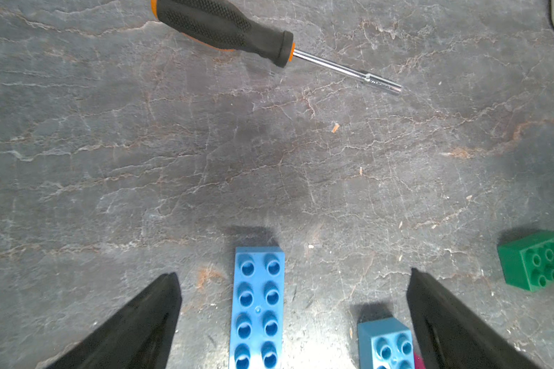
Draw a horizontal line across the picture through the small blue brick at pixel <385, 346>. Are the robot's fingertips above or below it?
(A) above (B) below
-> A
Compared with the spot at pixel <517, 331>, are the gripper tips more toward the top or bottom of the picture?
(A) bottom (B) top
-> B
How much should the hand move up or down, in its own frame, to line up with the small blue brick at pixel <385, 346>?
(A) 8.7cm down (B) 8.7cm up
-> A
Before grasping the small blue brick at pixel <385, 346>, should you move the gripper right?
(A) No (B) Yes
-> B
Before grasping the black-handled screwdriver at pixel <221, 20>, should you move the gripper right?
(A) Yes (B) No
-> B
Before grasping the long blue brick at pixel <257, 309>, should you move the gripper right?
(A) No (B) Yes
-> A
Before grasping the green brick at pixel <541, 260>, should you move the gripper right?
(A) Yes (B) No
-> A
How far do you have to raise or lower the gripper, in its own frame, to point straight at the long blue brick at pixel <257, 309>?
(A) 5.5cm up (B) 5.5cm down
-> B
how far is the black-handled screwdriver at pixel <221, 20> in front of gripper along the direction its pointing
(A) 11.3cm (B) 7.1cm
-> A
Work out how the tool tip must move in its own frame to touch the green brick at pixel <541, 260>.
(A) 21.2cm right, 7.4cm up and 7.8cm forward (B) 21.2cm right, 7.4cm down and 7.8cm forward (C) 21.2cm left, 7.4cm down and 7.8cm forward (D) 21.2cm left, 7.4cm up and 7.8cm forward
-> B
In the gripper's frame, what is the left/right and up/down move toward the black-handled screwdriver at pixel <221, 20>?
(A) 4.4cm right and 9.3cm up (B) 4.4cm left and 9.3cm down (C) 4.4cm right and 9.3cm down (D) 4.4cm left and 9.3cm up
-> D
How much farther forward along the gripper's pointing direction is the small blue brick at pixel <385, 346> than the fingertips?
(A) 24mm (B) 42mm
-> A
